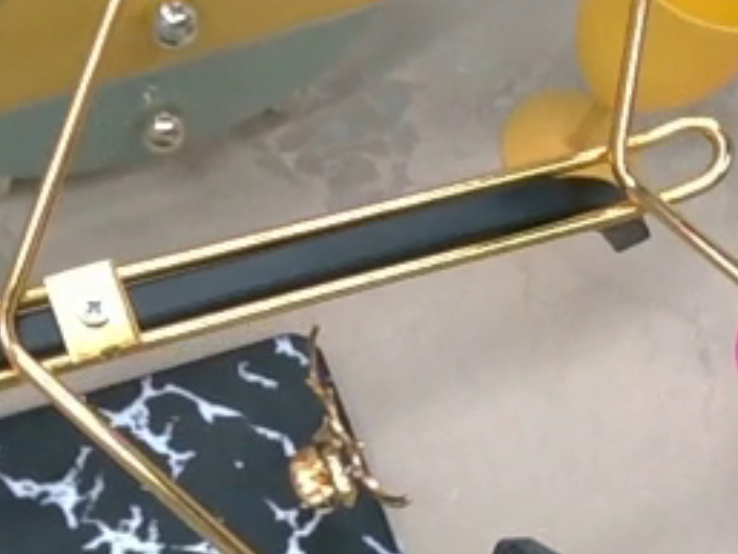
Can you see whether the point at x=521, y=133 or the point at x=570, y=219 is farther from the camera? Looks like the point at x=521, y=133.
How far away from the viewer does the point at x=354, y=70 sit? 61.4 cm, roughly.
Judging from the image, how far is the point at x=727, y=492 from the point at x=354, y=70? Best guess: 28.6 cm.
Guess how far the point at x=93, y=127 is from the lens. 49.6 cm from the camera.
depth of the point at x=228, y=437 About 49.6 cm.
